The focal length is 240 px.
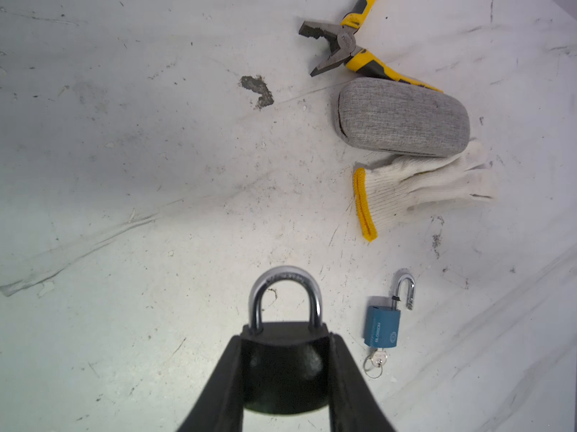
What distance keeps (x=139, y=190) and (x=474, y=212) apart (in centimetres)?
37.6

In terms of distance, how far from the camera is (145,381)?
0.592ft

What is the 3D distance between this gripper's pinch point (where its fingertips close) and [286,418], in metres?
0.17

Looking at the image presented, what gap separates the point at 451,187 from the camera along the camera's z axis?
0.27 m

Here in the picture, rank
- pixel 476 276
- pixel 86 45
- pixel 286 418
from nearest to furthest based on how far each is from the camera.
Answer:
pixel 86 45 < pixel 286 418 < pixel 476 276

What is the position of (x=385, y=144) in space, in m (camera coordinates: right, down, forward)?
(0.090, -0.062, 0.226)

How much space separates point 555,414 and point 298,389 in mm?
563

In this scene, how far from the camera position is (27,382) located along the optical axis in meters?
0.16

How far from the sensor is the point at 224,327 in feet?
0.66

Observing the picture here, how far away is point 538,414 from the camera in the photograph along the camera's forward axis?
367 mm

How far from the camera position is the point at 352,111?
0.21 metres

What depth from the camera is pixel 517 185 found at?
1.145ft

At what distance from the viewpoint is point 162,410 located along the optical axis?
7.28 inches

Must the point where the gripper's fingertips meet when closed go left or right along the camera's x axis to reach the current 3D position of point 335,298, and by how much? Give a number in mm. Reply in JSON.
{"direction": "right", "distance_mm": 47}

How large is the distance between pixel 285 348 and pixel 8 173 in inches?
7.94

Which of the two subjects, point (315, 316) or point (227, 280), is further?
point (227, 280)

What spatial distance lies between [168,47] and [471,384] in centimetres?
47.4

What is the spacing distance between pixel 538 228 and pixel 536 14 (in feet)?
1.00

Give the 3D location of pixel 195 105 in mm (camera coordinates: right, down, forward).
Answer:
(-74, -83, 193)

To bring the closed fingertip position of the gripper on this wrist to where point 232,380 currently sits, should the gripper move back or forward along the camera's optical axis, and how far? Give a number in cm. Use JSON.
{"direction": "back", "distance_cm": 2.2}

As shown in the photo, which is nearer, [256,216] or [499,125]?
[256,216]

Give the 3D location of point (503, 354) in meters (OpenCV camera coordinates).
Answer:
(0.294, 0.177, 0.336)

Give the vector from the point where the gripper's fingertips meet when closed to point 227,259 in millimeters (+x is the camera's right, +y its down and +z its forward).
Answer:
(-50, -16, 107)

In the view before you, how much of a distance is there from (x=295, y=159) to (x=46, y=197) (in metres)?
0.18

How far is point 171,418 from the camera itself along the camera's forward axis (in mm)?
187

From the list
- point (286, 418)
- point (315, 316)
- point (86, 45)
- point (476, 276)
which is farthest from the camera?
point (476, 276)

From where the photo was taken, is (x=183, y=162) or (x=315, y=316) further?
(x=183, y=162)
